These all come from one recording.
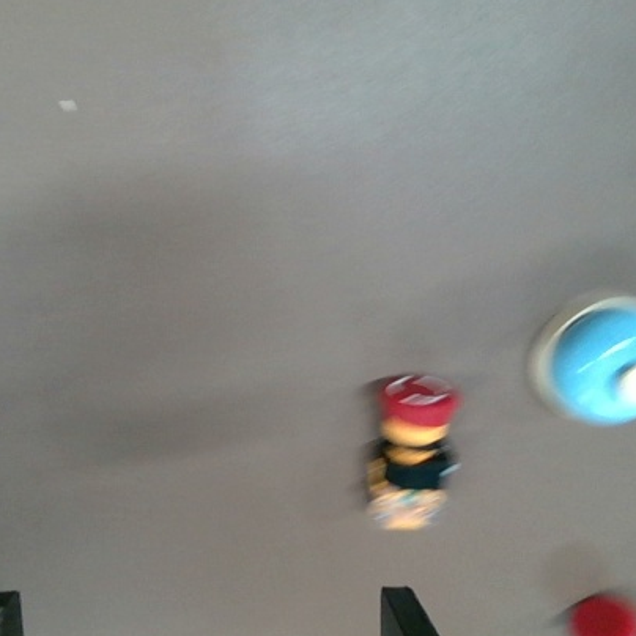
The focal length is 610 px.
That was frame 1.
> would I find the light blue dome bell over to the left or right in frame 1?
Right
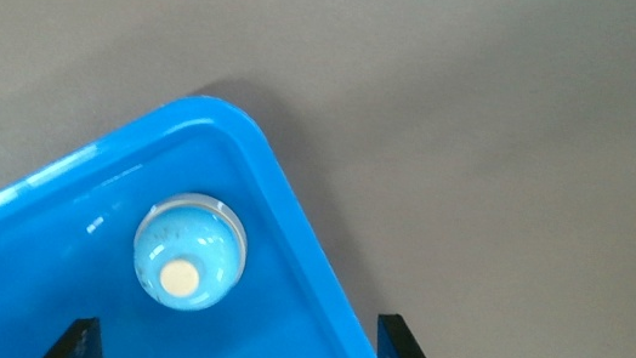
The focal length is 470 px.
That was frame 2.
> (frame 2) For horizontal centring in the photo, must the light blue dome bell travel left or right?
Right
